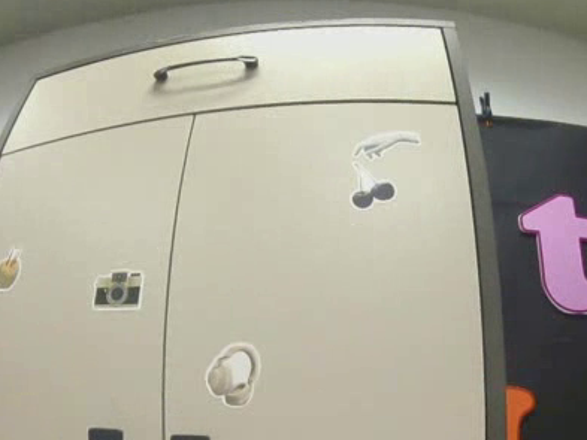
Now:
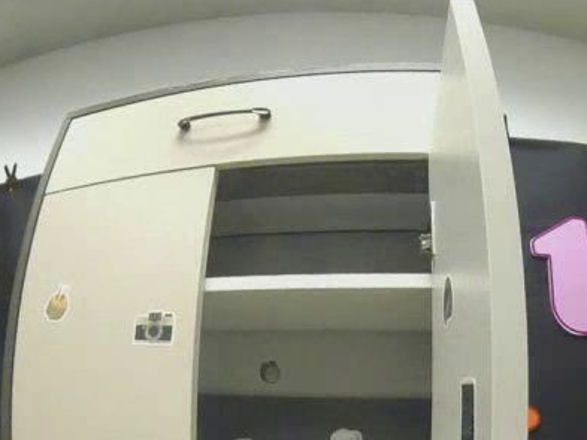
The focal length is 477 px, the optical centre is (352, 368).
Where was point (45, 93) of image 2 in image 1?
[16, 81]
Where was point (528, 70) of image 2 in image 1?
[507, 58]
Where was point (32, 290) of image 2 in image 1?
out of view
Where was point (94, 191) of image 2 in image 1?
[56, 148]
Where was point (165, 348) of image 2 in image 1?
[130, 313]
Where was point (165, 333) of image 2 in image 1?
[130, 295]
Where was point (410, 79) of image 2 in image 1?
[404, 32]
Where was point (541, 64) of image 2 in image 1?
[520, 53]
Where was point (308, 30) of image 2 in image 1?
[280, 15]
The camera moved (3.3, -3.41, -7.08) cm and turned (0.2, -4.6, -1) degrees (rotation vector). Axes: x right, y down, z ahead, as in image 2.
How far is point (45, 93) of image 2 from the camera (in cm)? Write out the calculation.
Same point in image 1: (16, 81)
Lens distortion: too large to triangulate
Depth by eye ≈ 141.8 cm
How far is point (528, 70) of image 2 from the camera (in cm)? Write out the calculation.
Same point in image 1: (507, 58)
Lens distortion: too large to triangulate
Depth by eye ≈ 150.4 cm
